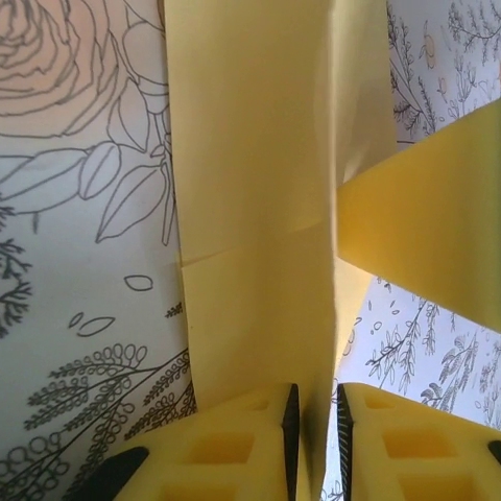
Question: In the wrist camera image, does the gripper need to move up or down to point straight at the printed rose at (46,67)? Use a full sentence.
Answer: For the jaws to point directly at the printed rose at (46,67), the camera frame direction is up.

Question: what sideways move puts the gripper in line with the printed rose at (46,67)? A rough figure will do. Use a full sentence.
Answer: The left/right gap between the gripper fingers and the printed rose at (46,67) measures 4 centimeters to the left.

